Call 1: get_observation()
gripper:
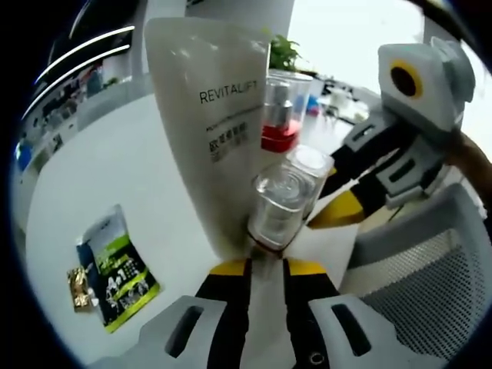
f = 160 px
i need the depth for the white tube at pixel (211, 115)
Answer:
4.7 centimeters
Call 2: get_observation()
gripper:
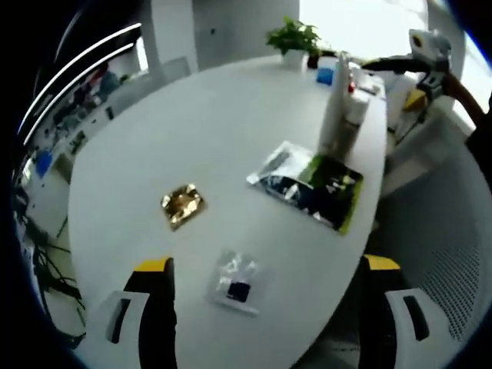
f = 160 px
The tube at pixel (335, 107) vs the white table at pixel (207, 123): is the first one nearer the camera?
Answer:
yep
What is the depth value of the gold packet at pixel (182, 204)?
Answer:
22.2 centimeters
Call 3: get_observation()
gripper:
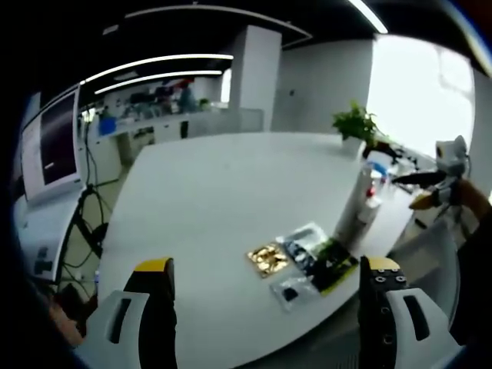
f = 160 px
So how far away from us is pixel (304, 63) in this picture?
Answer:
237.2 centimeters
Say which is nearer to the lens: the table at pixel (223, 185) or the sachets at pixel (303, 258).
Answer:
the sachets
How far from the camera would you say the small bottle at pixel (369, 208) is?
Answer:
26.1 centimeters
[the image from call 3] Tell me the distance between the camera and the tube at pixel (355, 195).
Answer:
26.6 centimeters
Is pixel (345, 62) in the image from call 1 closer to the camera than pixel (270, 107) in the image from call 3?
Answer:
yep
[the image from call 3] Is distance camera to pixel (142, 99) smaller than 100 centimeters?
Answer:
nope
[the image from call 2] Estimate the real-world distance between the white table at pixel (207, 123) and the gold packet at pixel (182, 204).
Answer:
23.1 centimeters
